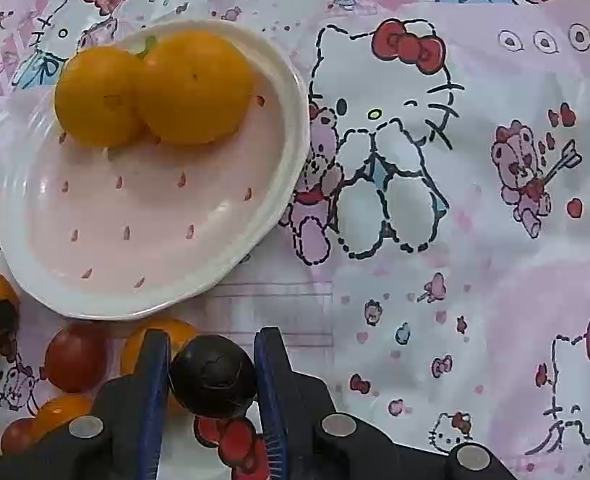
Operator: Depth of the pink plate near [152, 248] from the viewer? Measure in mm.
Robot: 233 mm
Operator: Compare the depth of the black fruit near [212, 376] and the spot at pixel [233, 121]. Which is farther?
Robot: the spot at pixel [233, 121]
Operator: Please compute the straight-line distance between the spot at pixel [358, 178] and the black fruit near [212, 376]. Measure in mm.
Robot: 123 mm
Operator: What is the distance between the camera and the spot at pixel [90, 244]? Measure in mm.
Robot: 240 mm
Operator: Could you tell me how far apart the pink plate near [152, 248] and the spot at pixel [366, 392] really are? Measure in mm.
Robot: 135 mm
Operator: What's the depth of the spot at pixel [485, 23] in this frame? Measure in mm.
Robot: 212 mm
Operator: What's the camera's distance to the spot at pixel [358, 178]? Measure in mm.
Robot: 202 mm
Operator: Tell me: the spot at pixel [139, 262] or the spot at pixel [366, 392], which is nearer the camera?
Robot: the spot at pixel [366, 392]
